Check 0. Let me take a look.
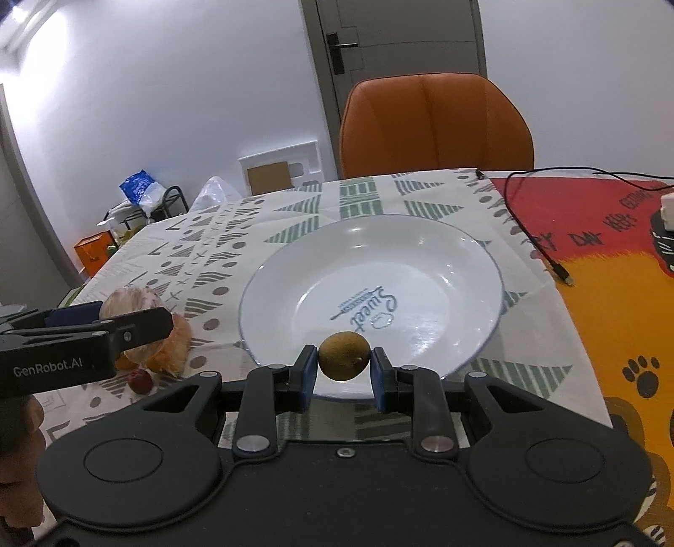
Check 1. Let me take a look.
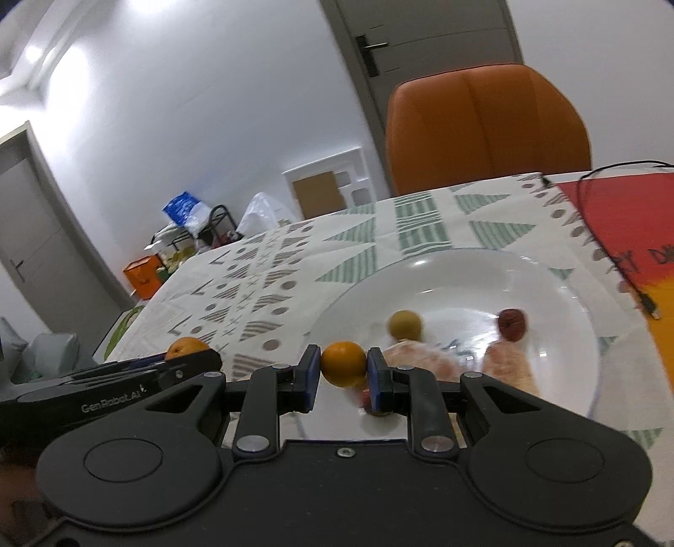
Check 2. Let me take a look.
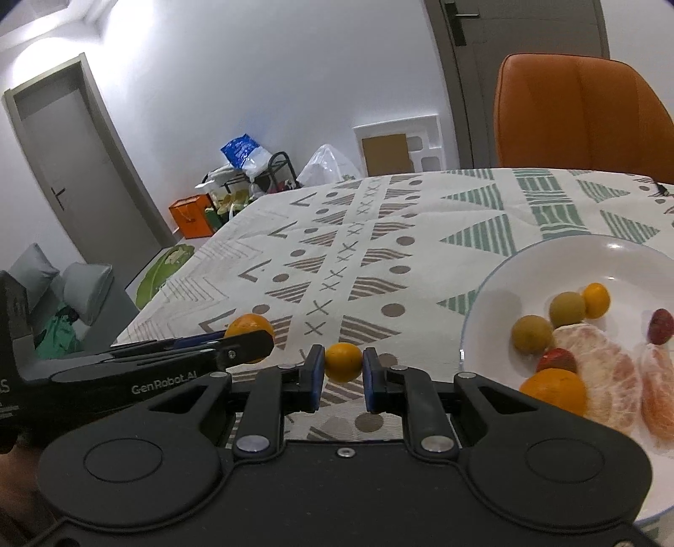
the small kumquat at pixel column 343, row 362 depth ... 0.129 meters
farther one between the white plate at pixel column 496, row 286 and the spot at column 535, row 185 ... the spot at column 535, row 185
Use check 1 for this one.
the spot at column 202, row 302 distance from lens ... 0.422 meters
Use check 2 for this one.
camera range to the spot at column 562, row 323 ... 0.171 meters
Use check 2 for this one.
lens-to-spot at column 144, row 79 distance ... 1.637 meters
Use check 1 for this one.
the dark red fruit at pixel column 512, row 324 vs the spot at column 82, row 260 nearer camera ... the dark red fruit at pixel column 512, row 324
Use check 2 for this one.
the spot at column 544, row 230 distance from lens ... 0.258 meters
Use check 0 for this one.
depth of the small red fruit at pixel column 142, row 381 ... 0.227 meters
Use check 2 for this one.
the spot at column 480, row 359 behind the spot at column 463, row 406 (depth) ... 0.082 meters
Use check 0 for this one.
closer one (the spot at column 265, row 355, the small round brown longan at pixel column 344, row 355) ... the small round brown longan at pixel column 344, row 355
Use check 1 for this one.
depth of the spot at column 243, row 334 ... 0.319 meters
